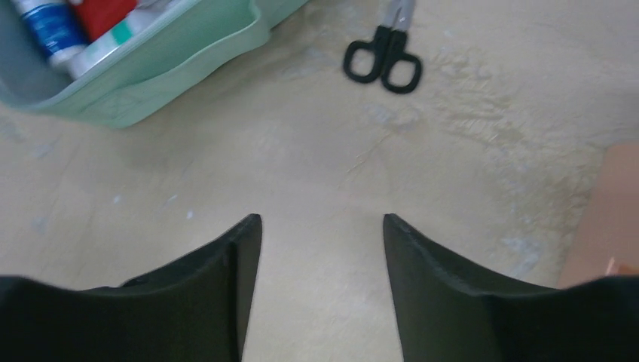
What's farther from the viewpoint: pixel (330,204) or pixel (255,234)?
The farther one is pixel (330,204).
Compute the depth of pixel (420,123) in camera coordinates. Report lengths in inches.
Around 10.3 inches.
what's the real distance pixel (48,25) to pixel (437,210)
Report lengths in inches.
About 13.2 inches apart.
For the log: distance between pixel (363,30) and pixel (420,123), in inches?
The distance is about 3.5 inches.
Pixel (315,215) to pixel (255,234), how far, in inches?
The distance is about 5.8 inches.
